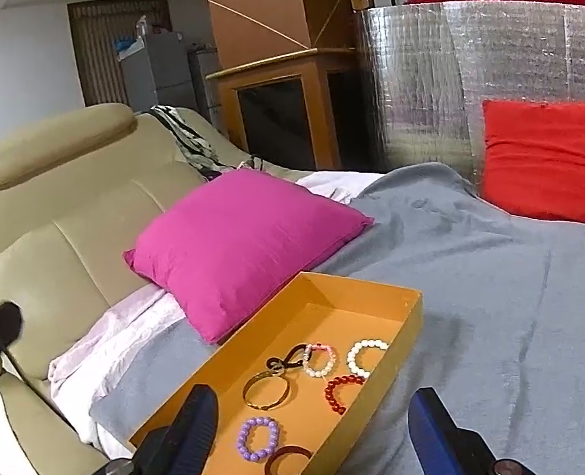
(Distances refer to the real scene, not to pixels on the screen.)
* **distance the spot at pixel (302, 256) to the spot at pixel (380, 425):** 35.8 cm
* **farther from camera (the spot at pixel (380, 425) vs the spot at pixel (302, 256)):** the spot at pixel (302, 256)
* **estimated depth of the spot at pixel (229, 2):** 117.4 cm
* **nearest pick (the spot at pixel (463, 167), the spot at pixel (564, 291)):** the spot at pixel (564, 291)
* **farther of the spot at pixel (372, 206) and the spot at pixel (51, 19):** the spot at pixel (51, 19)
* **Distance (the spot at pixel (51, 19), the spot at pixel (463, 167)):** 465.1 cm
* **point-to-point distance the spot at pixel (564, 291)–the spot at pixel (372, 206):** 46.0 cm
